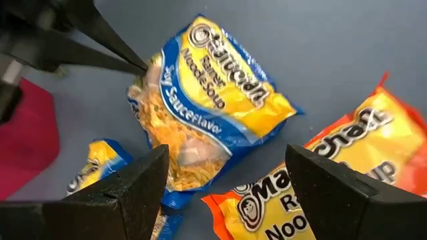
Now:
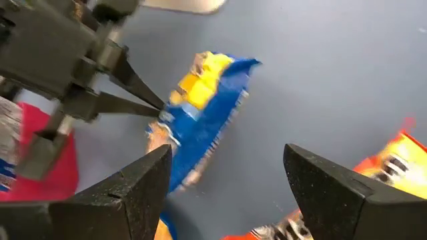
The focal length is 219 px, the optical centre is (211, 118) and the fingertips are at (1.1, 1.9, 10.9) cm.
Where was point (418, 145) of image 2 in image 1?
[394, 98]
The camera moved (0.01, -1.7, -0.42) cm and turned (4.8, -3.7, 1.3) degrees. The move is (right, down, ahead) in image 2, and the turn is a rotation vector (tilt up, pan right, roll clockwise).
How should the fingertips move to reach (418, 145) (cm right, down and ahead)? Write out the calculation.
Match in image 1: (394, 98)
Lens distortion: small
With the camera's turn undone = (394, 98) rotated by (-4.8, 3.7, -1.3) degrees = (418, 111)
Disparity in y = 111 − 145 = -34 px
Pixels from centre = 111 − 118 = -7 px
Depth = (focal length × move down − pixels from centre × move ahead) ÷ disparity = (219 × (-1.7) − (-7) × (-0.42)) ÷ (-34) = (-372.3 − 2.94) ÷ (-34) = -375.24 ÷ (-34) = 11.0 cm
Right of the camera ≈ 10.6 cm
Down from the camera ≈ 1.4 cm
Offset = (right, down, depth) − fingertips = (10.6, 1.4, 11.0) − (1.1, 1.9, 10.9) = (9.5, -0.5, 0.1) cm
Between the fingers? no
